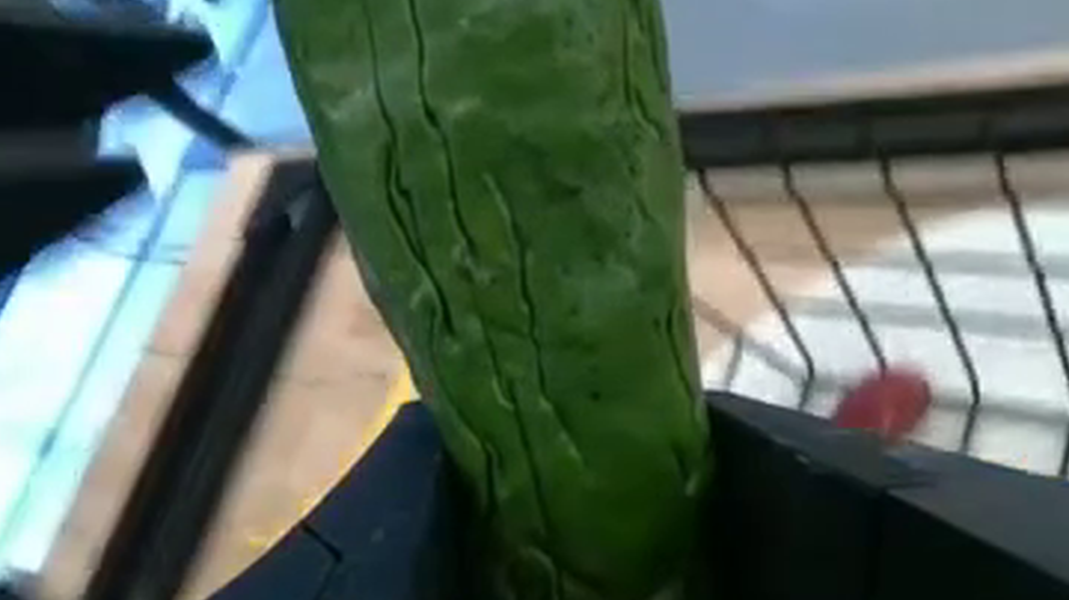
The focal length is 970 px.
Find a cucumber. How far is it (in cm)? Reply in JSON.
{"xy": [467, 10], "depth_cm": 7.7}
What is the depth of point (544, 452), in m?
0.084
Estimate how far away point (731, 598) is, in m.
0.092
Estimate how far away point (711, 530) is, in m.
0.094
